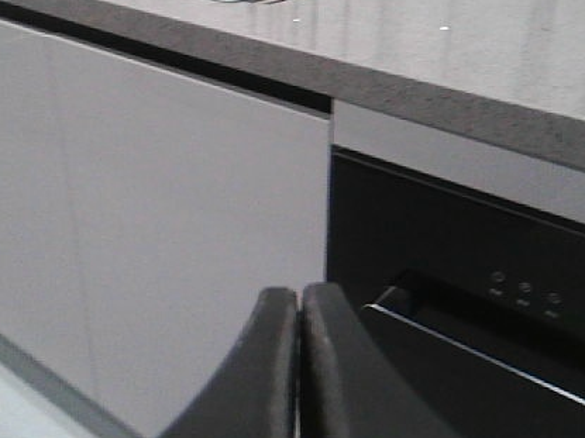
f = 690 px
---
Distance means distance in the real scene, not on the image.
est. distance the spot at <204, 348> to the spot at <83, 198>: 282 millimetres
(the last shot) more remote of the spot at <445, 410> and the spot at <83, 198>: The spot at <83, 198>
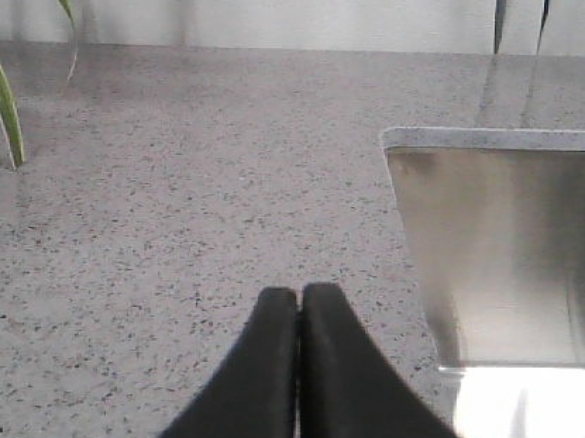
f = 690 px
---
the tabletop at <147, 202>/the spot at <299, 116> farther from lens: The spot at <299, 116>
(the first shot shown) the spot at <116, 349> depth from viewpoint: 1154 millimetres
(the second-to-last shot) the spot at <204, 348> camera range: 987 millimetres
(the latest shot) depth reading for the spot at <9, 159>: 418 millimetres
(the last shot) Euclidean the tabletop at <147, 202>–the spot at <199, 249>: 61 millimetres
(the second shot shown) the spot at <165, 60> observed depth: 591 millimetres
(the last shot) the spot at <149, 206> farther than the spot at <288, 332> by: 296 millimetres
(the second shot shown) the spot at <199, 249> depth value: 357 millimetres
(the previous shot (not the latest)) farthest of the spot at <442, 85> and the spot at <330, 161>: The spot at <330, 161>
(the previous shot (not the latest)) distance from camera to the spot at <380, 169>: 671 millimetres
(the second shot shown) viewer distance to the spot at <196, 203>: 396 millimetres
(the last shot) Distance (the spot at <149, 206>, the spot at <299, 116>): 144 millimetres
